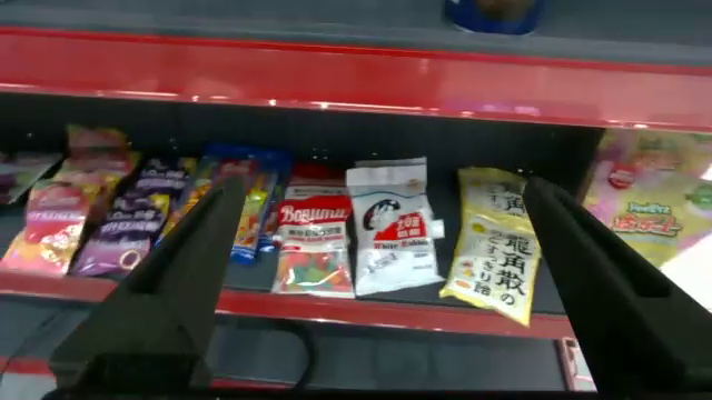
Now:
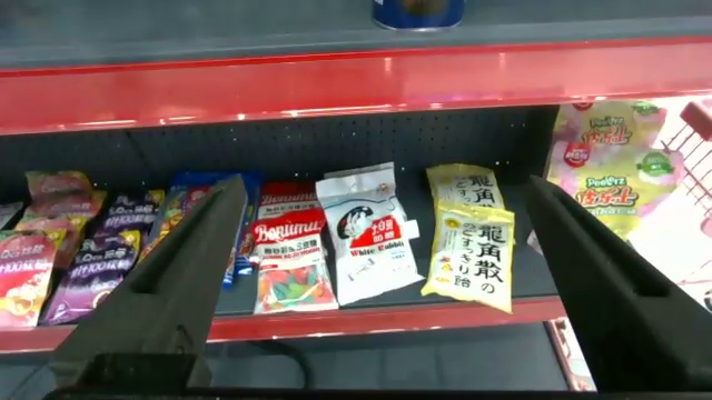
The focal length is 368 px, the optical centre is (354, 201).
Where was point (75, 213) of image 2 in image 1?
[109, 171]
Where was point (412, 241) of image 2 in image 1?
[436, 241]
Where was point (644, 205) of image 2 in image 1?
[687, 237]
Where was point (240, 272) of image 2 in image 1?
[262, 249]
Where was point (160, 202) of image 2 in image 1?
[191, 170]
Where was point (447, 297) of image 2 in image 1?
[465, 302]
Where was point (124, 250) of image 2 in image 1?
[152, 213]
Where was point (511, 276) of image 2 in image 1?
[533, 290]
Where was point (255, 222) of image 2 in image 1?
[282, 202]
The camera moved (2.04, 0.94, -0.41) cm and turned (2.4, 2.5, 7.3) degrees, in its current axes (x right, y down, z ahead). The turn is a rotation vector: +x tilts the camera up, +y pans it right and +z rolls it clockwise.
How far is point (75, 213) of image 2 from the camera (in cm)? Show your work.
Same point in image 1: (109, 171)
Lens distortion: small
Corrected for the turn = (109, 171) rotated by (-2.4, -2.5, -7.3) degrees = (84, 219)
Disparity in x = 84 - 75 = 9 px, too small to triangulate
Depth ≈ 66.9 cm
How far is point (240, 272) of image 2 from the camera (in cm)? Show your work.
Same point in image 1: (262, 249)
Lens distortion: small
Corrected for the turn = (262, 249) rotated by (-2.4, -2.5, -7.3) degrees = (252, 278)
Disparity in x = 252 - 240 = 12 px
Pixels from centre = 252 - 354 = -102 px
Depth = (focal length * move right - pixels from centre * move ahead) / disparity = (368 * 2.04 - (-102) * (-0.41)) / 12 = (750.72 - 41.82) / 12 = 708.9 / 12 = 59.1 cm
